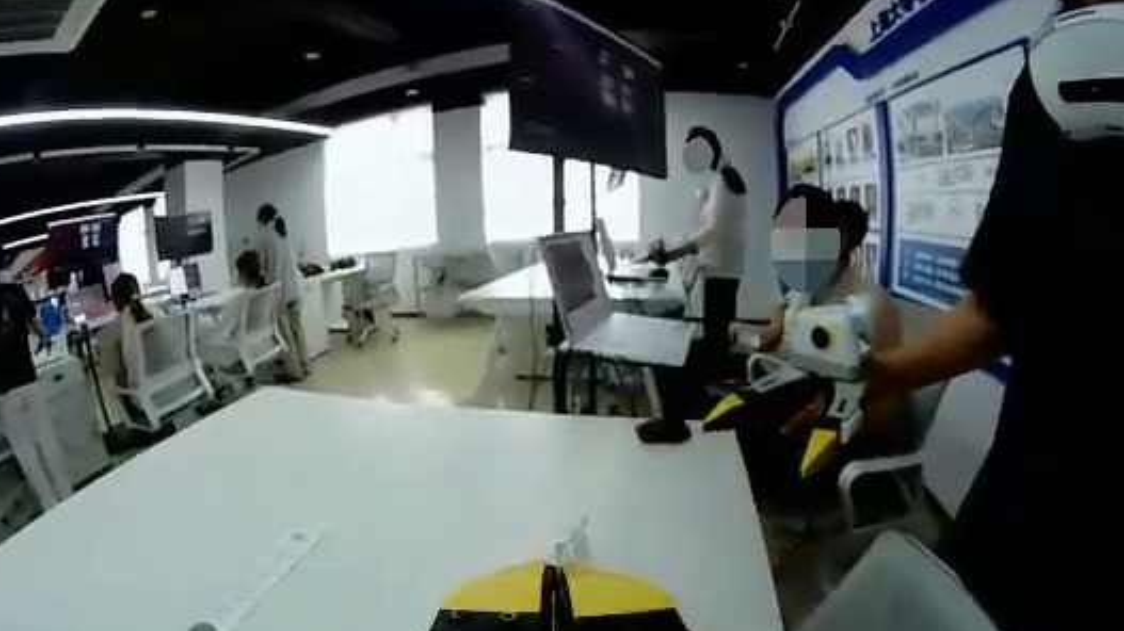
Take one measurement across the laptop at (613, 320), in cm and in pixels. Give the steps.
True size ≈ 34.3 cm
Endpoints: (542, 257), (665, 365)
Size in the image = sqrt((665 - 542)^2 + (365 - 257)^2) = 164 px
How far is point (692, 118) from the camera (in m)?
4.202
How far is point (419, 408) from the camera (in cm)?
94.5
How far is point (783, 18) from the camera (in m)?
2.507
